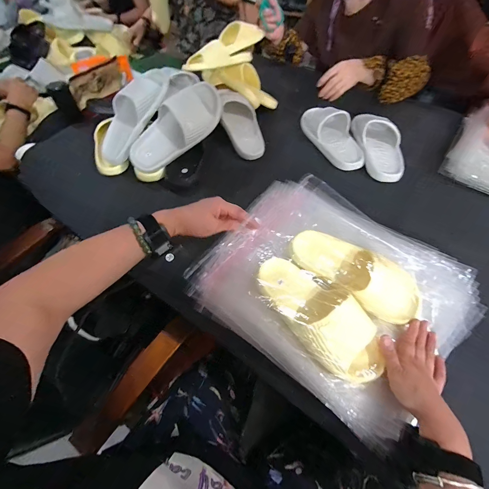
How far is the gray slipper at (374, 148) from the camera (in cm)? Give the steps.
Edges: (367, 113), (394, 182)
Actual span parallel to the image plane ≈ 20.4 cm
Span in pixels = √((394 - 367)² + (182 - 113)²) = 74 px
Focal length ≈ 260 px
Depth = focal length × actual span / span in pixels = 260 × 20.4 / 74 = 71.7 cm
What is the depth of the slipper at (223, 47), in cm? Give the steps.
Edges: (195, 71), (252, 24)
Actual span parallel to the image plane ≈ 22.1 cm
Span in pixels = √((252 - 195)² + (71 - 24)²) = 74 px
Depth = focal length × actual span / span in pixels = 260 × 22.1 / 74 = 77.6 cm
